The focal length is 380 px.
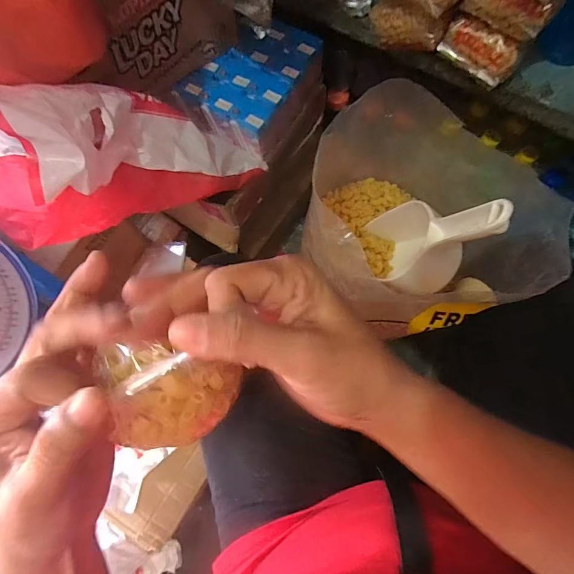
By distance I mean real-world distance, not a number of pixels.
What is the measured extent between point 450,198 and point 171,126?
1.658ft

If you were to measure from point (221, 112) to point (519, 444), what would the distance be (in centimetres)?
47.7

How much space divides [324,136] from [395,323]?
40.7 cm

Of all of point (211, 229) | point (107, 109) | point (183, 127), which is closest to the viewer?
point (107, 109)

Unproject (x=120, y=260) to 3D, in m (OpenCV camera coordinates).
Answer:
(-0.254, -0.040, 0.579)

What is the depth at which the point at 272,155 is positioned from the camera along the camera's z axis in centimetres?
55.2

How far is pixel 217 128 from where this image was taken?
1.735ft

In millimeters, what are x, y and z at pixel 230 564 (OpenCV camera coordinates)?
(-56, 272, 372)

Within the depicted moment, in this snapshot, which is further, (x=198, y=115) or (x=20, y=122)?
(x=198, y=115)

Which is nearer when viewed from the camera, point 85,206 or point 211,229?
point 85,206

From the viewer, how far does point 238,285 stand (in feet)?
0.532

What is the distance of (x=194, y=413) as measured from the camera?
0.177 m

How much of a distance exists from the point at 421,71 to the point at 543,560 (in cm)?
53.1

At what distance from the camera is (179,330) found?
0.486 feet

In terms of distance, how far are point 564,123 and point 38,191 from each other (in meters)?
0.580

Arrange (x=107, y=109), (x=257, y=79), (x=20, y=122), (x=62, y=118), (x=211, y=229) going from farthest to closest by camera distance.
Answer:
(x=211, y=229), (x=257, y=79), (x=107, y=109), (x=62, y=118), (x=20, y=122)

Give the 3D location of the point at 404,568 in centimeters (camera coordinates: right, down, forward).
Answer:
(8.5, 20.5, 27.6)

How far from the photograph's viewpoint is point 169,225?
2.127 feet

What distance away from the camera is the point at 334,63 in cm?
59.4

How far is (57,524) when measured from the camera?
6.45 inches

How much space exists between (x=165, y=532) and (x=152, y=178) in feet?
1.542

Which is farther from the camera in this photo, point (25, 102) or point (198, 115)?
point (198, 115)

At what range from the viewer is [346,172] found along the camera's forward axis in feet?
2.311
